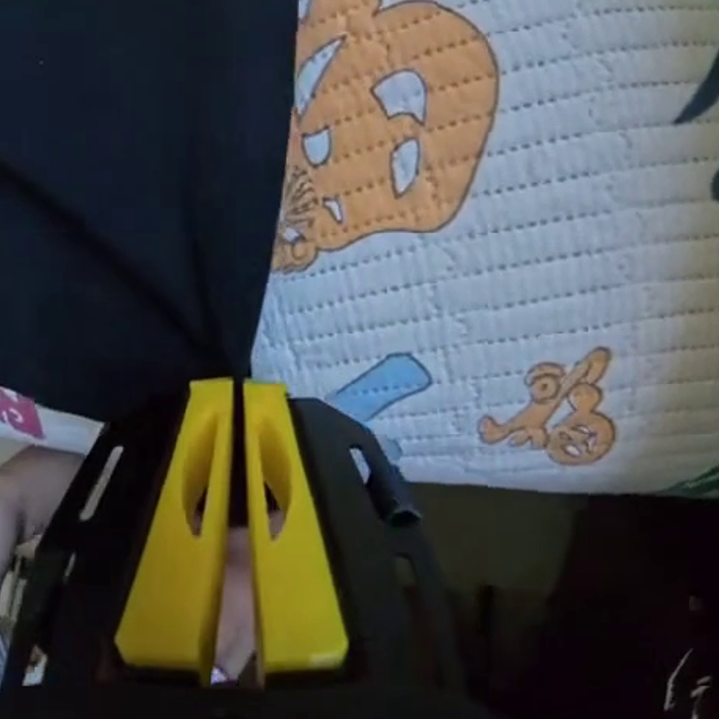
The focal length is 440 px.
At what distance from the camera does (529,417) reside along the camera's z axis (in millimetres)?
185

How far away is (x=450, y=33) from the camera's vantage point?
5.51 inches

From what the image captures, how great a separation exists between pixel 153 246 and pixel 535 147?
0.164 meters

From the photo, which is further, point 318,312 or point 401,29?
point 318,312

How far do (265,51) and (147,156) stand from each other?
0.070 meters

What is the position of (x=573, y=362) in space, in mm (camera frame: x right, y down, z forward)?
(86, 0, 171)

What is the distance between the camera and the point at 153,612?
0.055 meters

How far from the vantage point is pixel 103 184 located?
177 millimetres

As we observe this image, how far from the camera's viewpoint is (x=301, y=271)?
0.603 ft

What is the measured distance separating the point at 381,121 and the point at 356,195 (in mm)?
30

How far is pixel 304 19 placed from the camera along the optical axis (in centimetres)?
14.7

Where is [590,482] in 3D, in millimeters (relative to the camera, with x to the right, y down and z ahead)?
(112, 54, 197)

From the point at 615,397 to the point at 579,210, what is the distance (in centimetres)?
7.4

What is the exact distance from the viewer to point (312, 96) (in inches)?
6.24

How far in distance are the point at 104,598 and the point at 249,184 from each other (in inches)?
6.32

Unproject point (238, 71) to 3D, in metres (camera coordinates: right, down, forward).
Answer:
(-0.041, -0.116, 0.152)

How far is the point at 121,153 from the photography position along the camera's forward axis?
0.171 meters

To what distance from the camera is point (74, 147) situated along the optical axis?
171mm

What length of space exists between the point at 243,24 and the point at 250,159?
5.7cm
